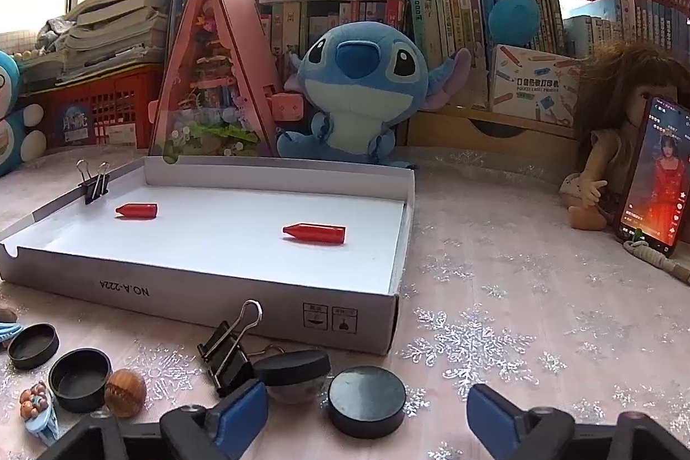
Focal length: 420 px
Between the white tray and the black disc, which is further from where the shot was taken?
white tray
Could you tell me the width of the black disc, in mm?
31
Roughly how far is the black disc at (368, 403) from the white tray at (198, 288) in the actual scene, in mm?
103
